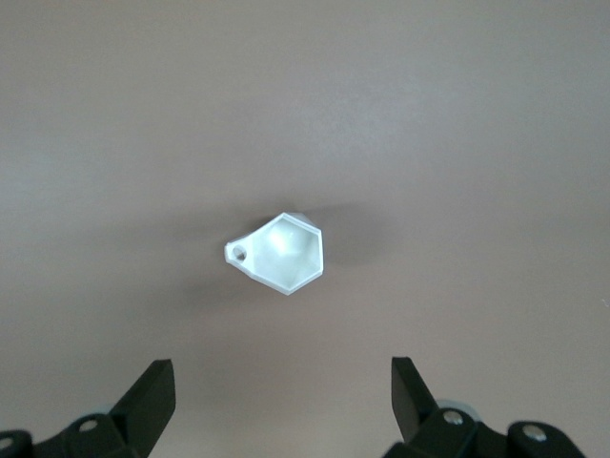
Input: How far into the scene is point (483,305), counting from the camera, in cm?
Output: Approx. 49.8 cm
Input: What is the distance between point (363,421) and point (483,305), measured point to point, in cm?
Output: Approx. 23.8 cm
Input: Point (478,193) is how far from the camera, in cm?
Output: Approx. 47.1 cm
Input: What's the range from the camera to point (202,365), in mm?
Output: Approx. 521 mm
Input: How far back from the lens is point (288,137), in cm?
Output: Approx. 46.3 cm
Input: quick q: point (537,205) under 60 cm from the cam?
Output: Yes
